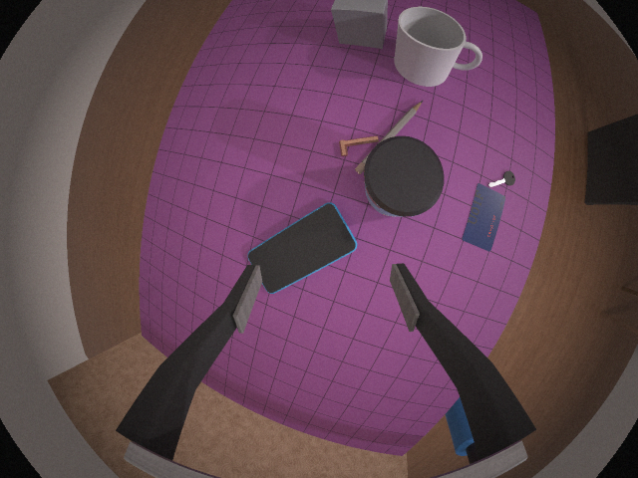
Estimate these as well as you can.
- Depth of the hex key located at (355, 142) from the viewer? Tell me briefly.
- 11.2 inches.
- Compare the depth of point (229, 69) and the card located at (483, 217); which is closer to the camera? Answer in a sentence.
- I'd say the card located at (483, 217).
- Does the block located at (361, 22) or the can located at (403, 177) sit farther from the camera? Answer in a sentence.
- The block is deeper.
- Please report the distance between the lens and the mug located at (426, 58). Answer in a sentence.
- I'd say 7.7 inches.
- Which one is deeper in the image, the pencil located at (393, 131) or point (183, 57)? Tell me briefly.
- point (183, 57)
